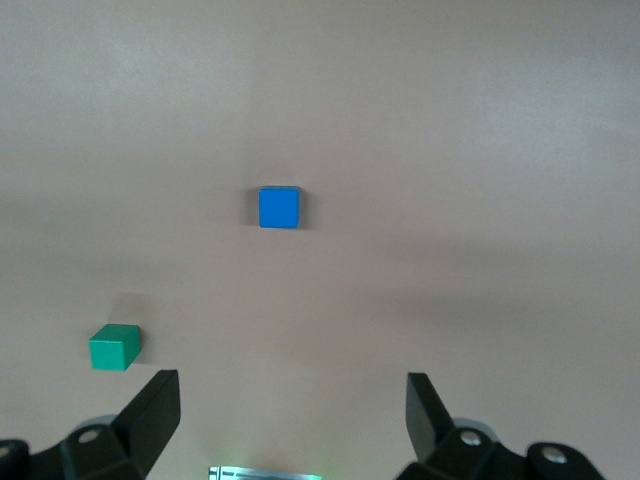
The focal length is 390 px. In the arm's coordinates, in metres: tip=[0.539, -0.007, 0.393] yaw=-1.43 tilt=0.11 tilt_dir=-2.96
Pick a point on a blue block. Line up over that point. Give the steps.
Blue block: at (278, 202)
Where the gripper would land: (310, 220)
Gap right in the picture ~ -0.040 m
Gap up in the picture ~ 0.032 m
Picture right, in the arm's axes = (cos(yaw), sin(yaw)) = (cos(-1.43), sin(-1.43)) = (0.140, -0.990)
Picture up, in the arm's axes = (-sin(yaw), cos(yaw)) = (0.990, 0.140)
Move = gap right * picture right + gap up * picture up = -0.040 * (0.140, -0.990) + 0.032 * (0.990, 0.140) = (0.026, 0.044) m
Goal = tip + move = (0.539, -0.007) + (0.026, 0.044) = (0.565, 0.037) m
Length of the move = sqrt(0.026**2 + 0.044**2) = 0.051 m
Already lined up (within 0.02 m)? 0.051 >= 0.02, so no
